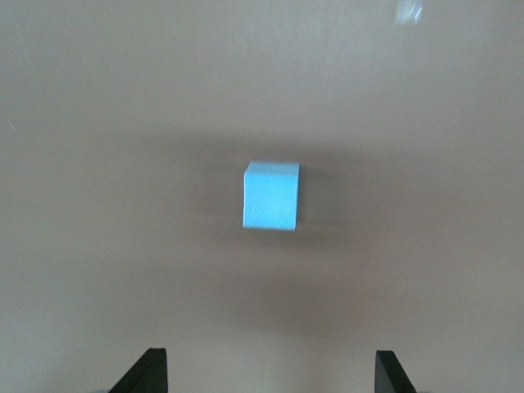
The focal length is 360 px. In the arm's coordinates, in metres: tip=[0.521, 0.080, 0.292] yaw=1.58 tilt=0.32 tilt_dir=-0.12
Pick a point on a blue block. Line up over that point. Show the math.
Blue block: at (270, 183)
Where the gripper would land: (293, 195)
Offset right in the image ≈ -0.024 m
Offset up in the image ≈ 0.014 m
Image right, in the arm's axes = (cos(yaw), sin(yaw)) = (cos(1.58), sin(1.58)) = (-0.009, 1.000)
Image up, in the arm's axes = (-sin(yaw), cos(yaw)) = (-1.000, -0.009)
Move = offset right · image right + offset up · image up = -0.024 · (-0.009, 1.000) + 0.014 · (-1.000, -0.009) = (-0.014, -0.024) m
Target = tip + move = (0.521, 0.080) + (-0.014, -0.024) = (0.507, 0.056) m
Length of the move = √((-0.014)² + (-0.024)²) = 0.028 m
Lined up to begin with (within 0.02 m)? 0.028 ≥ 0.02, so no
